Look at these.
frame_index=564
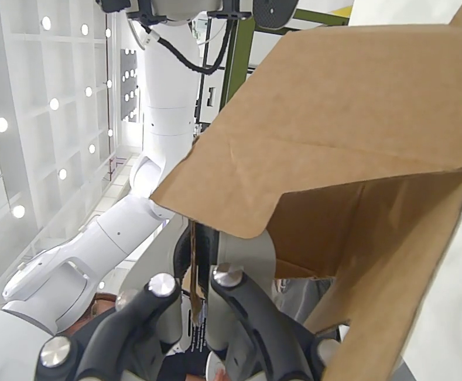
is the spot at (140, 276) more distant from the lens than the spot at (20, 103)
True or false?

false

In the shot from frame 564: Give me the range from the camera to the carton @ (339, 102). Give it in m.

0.095 m

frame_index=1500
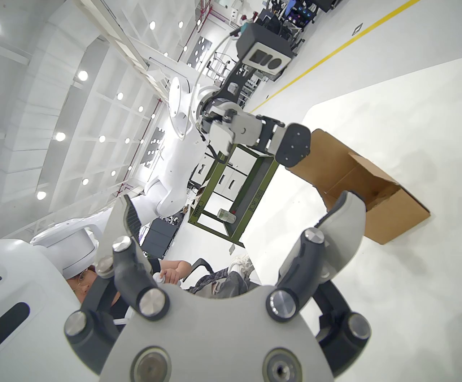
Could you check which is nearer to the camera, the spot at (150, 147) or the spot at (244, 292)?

the spot at (244, 292)

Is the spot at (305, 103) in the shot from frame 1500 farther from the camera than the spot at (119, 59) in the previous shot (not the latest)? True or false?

false

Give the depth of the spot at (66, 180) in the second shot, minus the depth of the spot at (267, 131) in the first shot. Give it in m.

4.000 m

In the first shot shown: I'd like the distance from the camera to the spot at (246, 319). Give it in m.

0.073 m

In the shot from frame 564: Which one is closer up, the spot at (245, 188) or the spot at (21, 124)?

the spot at (245, 188)

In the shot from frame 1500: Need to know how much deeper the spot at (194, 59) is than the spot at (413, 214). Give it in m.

5.314 m

